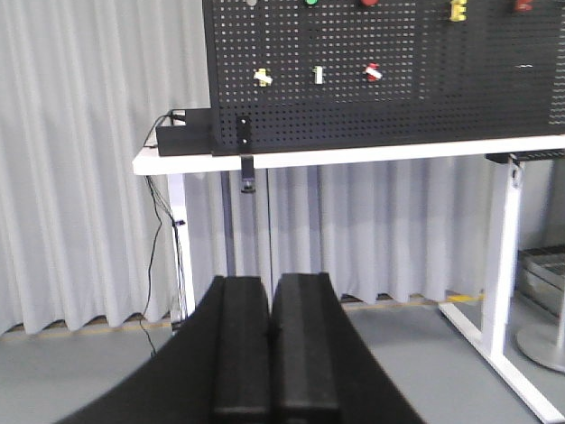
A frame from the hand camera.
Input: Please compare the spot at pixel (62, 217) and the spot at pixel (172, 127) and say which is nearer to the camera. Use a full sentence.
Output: Checking the spot at pixel (62, 217) against the spot at pixel (172, 127), the one with less depth is the spot at pixel (172, 127).
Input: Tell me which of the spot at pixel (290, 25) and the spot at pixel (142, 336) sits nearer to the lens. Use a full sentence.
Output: Measured from the camera, the closer of the spot at pixel (290, 25) and the spot at pixel (142, 336) is the spot at pixel (290, 25).
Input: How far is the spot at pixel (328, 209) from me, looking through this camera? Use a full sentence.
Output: From the look of it, the spot at pixel (328, 209) is 1.82m from the camera.
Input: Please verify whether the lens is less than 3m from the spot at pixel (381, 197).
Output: Yes
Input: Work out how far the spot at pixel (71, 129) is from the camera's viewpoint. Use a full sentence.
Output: Measured from the camera, the spot at pixel (71, 129) is 1.65m away.
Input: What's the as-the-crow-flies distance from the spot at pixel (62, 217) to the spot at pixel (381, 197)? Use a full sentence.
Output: distance from the spot at pixel (62, 217) to the spot at pixel (381, 197) is roughly 1.28m
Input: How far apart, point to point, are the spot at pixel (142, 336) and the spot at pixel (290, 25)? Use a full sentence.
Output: A string stretched from the spot at pixel (142, 336) to the spot at pixel (290, 25) would measure 1.39m.
